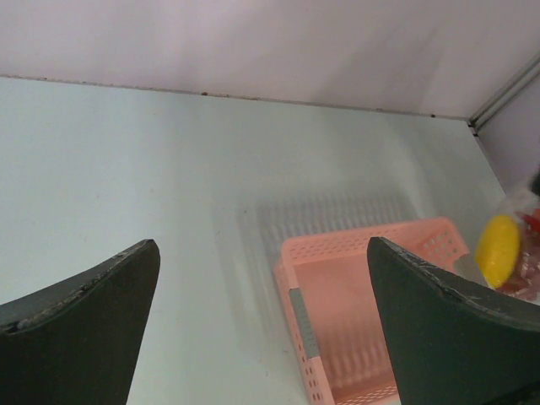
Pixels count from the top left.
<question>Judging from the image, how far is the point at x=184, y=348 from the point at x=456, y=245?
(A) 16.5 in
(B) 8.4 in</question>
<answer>A</answer>
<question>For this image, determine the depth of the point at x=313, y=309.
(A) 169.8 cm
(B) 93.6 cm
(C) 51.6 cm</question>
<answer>C</answer>
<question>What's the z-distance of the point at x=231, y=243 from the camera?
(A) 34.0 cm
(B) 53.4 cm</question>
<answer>B</answer>
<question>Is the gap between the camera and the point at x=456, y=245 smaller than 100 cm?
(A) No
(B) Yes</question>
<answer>B</answer>
